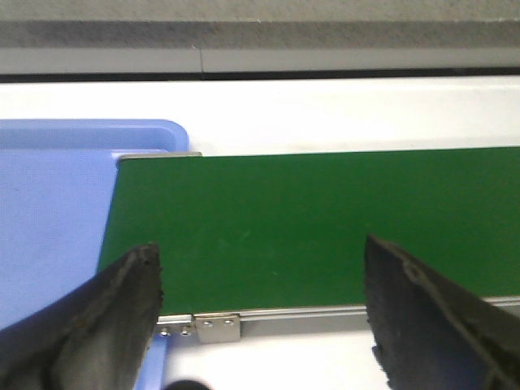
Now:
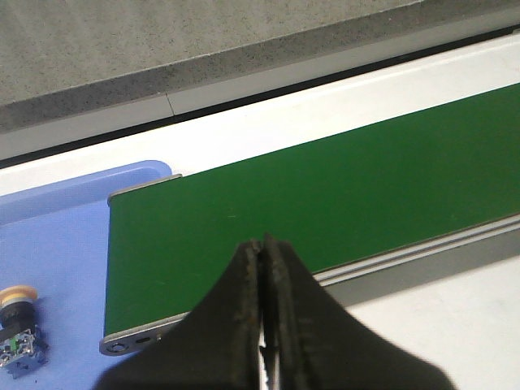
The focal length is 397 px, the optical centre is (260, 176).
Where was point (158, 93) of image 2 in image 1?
[193, 46]
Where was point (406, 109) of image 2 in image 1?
[449, 132]
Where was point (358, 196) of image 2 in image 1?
[386, 231]
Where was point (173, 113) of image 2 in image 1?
[202, 70]
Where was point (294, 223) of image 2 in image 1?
[313, 244]
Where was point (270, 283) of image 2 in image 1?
on the gripper
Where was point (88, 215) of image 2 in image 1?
[91, 164]
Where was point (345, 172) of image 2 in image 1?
[378, 199]
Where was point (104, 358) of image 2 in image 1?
hidden
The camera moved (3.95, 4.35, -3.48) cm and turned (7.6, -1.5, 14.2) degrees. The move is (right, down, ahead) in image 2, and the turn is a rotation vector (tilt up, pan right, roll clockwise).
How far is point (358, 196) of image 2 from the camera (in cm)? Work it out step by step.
Same point in image 1: (386, 231)
Lens distortion: small
Without the rotation = (386, 231) rotated by (-7.6, 1.5, -14.2) degrees = (417, 251)
Shift in x = 417 − 358 = 59 px
Pixels from centre = 417 − 260 = 157 px
Depth = (focal length × move right − pixels from centre × move ahead) / shift = (397 × 3.95 − 157 × (-3.48)) / 59 = (1568.15 − (-546.36)) / 59 = 2114.51 / 59 = 35.8 cm
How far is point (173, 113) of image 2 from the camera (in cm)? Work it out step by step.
Same point in image 1: (202, 70)
Lens distortion: small
Without the rotation = (202, 70) rotated by (-7.6, 1.5, -14.2) degrees = (197, 140)
Shift in y = 140 − 113 = 27 px
Pixels from centre = 140 − 176 = -36 px
Depth = (focal length × move down − pixels from centre × move ahead) / shift = (397 × 4.35 − (-36) × (-3.48)) / 27 = (1726.95 − 125.28) / 27 = 1601.67 / 27 = 59.3 cm
